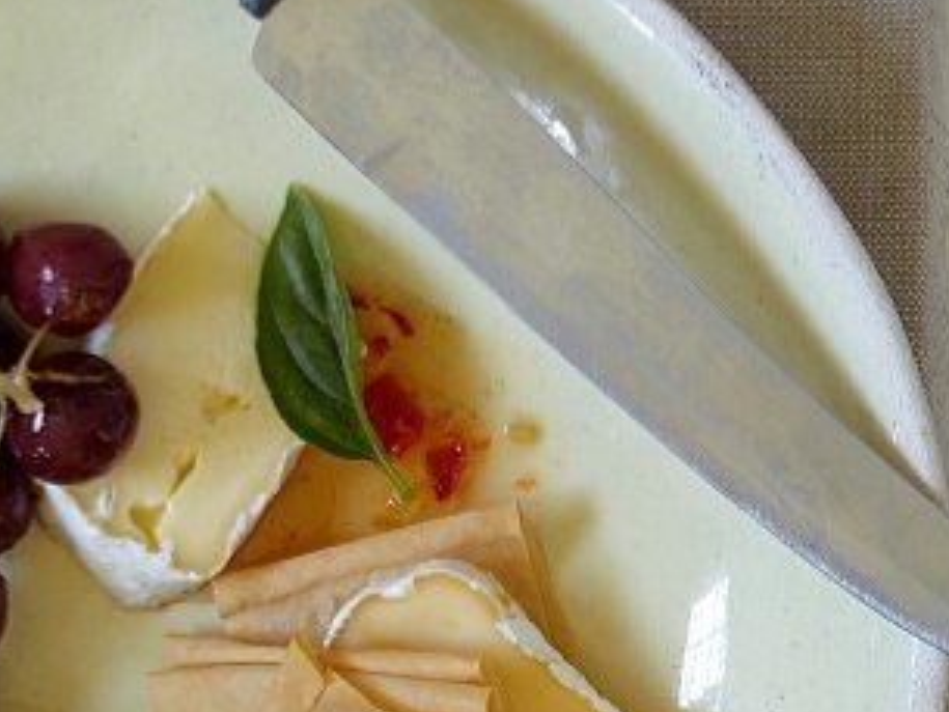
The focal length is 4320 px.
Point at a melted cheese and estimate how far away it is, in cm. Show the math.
Pixel: (182, 418)
Endpoints: (147, 601), (219, 203)
Size in pixels = sqrt((219 - 147)^2 + (601 - 203)^2) = 404 px
Physical size: about 6.2 cm
Depth = focal length * physical size / size in pixels = 4320 * 6.2 / 404 = 66.3 cm
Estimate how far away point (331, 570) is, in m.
0.666
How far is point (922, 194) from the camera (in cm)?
68.6
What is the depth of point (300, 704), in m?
0.654
